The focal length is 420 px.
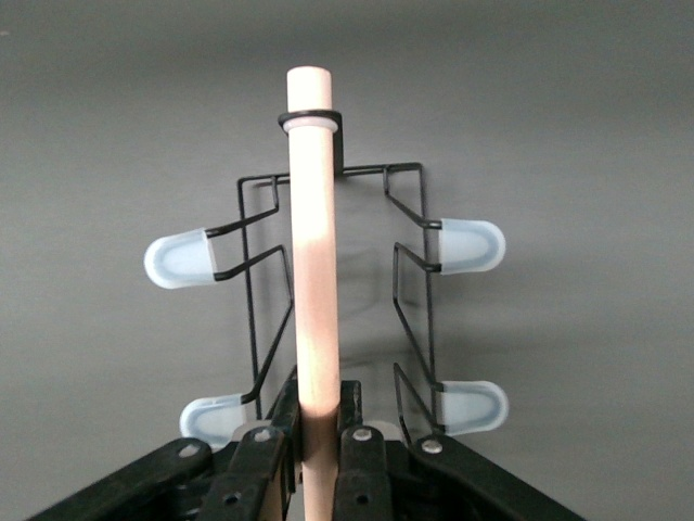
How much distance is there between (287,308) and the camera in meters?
0.322

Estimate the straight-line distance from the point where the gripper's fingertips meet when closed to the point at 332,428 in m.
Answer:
0.029

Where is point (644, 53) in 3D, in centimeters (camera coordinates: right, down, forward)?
(20.4, -14.6, 28.9)

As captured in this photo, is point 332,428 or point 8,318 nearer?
point 332,428

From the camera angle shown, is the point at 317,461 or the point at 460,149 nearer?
the point at 317,461

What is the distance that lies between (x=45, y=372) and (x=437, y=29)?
406 millimetres

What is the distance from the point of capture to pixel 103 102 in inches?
12.51

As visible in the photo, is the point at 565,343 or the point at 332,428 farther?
the point at 565,343

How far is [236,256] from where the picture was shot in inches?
12.67

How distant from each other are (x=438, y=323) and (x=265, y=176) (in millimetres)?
170

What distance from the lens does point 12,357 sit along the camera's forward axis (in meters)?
0.342

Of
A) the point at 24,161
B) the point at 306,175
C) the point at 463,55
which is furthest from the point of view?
the point at 24,161

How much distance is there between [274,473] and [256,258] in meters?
0.216

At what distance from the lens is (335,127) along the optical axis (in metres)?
0.127

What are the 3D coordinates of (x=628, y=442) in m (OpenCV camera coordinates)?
(0.210, 0.134, 0.315)

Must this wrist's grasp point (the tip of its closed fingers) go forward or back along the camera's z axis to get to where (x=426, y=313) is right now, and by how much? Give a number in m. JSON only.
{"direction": "forward", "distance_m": 0.152}

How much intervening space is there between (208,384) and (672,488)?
36.4 centimetres

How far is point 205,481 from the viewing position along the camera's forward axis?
107 millimetres

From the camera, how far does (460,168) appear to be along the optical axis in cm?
30.5

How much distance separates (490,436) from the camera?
32.2 centimetres

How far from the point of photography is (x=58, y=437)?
34.6 cm

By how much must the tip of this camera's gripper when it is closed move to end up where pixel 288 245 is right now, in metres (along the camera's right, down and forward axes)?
(-0.036, -0.077, 0.154)

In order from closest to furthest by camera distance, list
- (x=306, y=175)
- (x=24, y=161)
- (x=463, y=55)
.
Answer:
(x=306, y=175) → (x=463, y=55) → (x=24, y=161)

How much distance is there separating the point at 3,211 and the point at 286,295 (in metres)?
0.236

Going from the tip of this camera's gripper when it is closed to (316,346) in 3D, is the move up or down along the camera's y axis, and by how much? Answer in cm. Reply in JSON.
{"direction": "up", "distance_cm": 3.7}

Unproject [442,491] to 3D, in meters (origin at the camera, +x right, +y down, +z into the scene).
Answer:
(0.023, 0.055, 0.102)

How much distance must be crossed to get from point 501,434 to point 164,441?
0.269 metres
